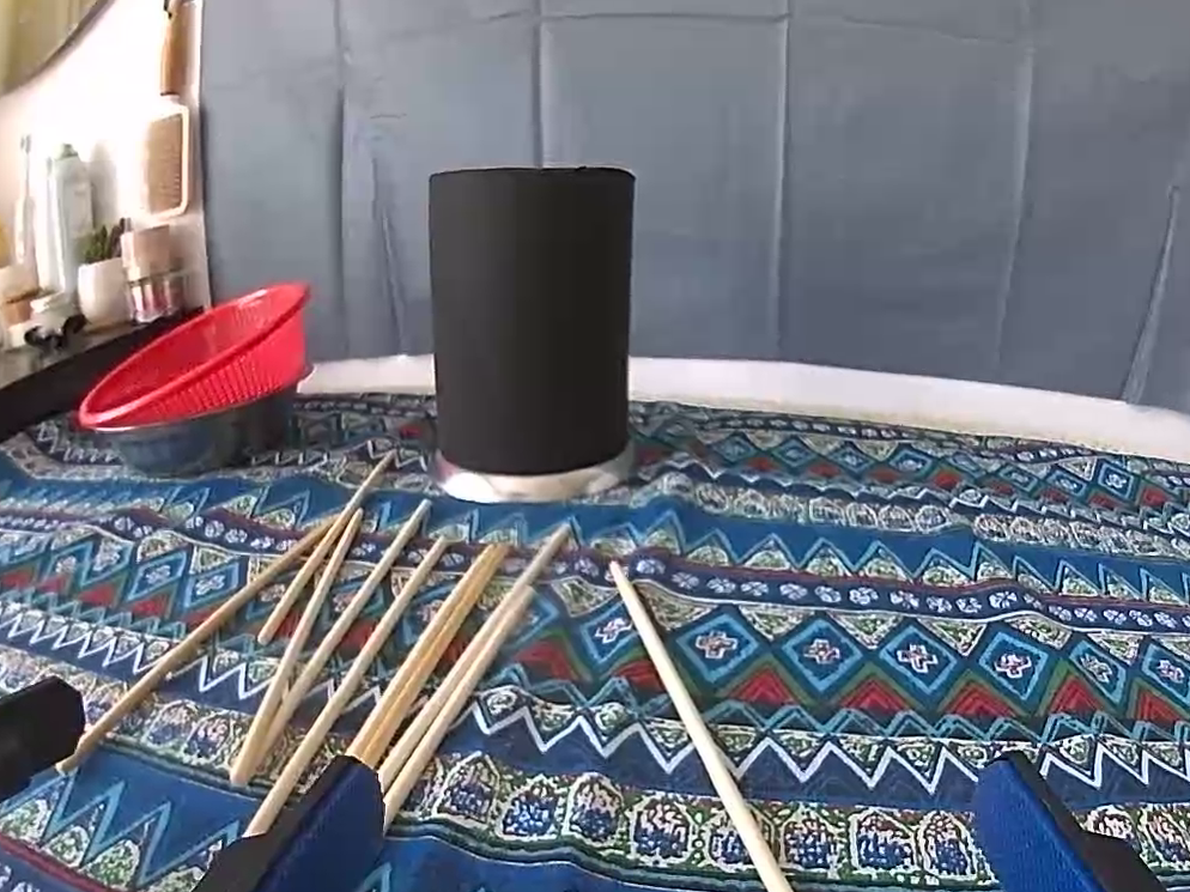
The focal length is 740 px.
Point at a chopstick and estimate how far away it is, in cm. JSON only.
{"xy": [767, 868], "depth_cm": 16.4}
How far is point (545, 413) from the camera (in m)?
0.356
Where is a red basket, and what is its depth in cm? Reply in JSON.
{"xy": [242, 350], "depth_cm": 36.2}
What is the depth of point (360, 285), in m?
0.631
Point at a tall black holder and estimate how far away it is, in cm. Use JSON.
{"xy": [528, 247], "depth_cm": 31.6}
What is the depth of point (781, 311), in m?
0.605
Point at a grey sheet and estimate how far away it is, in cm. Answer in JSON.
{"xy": [954, 79], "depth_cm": 49.0}
